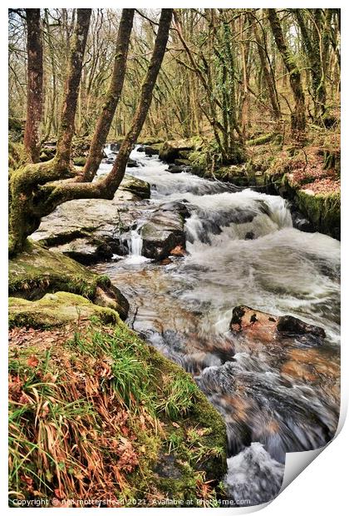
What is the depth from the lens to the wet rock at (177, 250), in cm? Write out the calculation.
Edges: (169, 253), (186, 253)
Real span across the line of sight ≈ 22.9 cm
Apparent span = 186 - 169 = 17 px
Focal length ≈ 330 px
Depth = focal length × real span / apparent span = 330 × 22.9 / 17 = 444.5 cm
